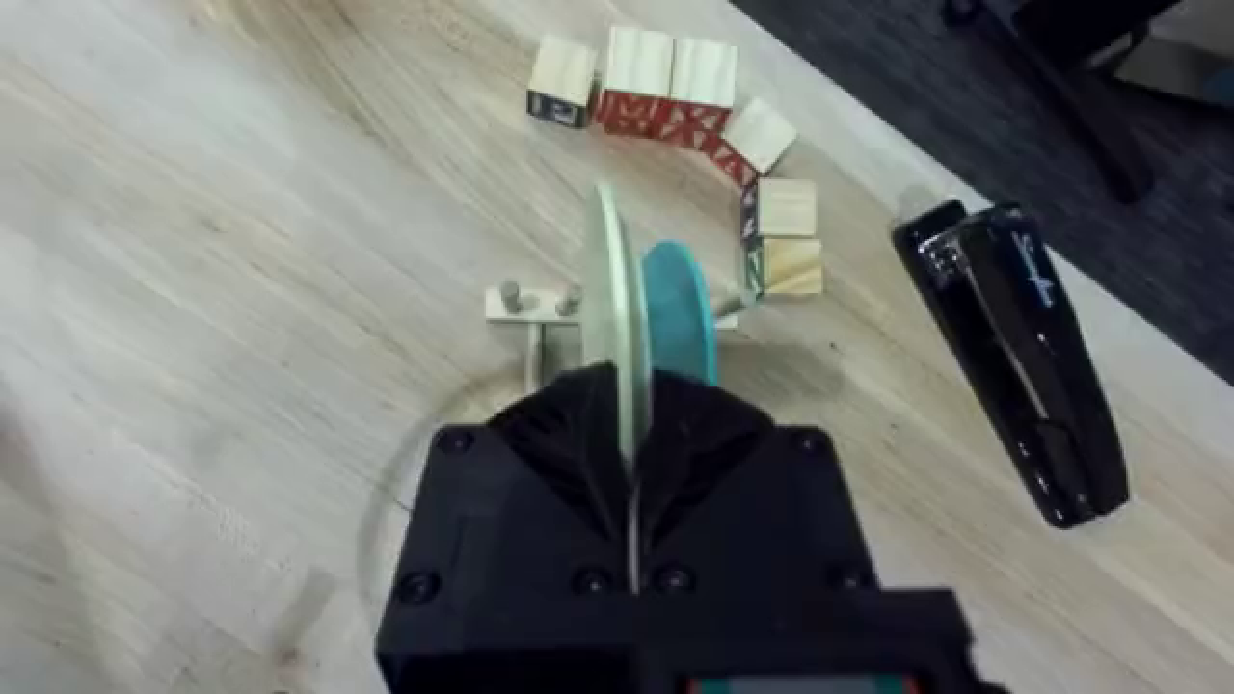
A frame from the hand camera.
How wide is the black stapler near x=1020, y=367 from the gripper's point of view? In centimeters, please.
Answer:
6.3 centimeters or so.
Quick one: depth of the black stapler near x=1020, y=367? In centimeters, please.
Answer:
I'd say 35.3 centimeters.
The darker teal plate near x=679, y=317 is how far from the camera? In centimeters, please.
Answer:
I'd say 27.2 centimeters.
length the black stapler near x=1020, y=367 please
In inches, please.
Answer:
Maybe 6.9 inches.
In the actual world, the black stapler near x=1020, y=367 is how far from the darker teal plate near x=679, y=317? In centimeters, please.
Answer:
I get 19.7 centimeters.
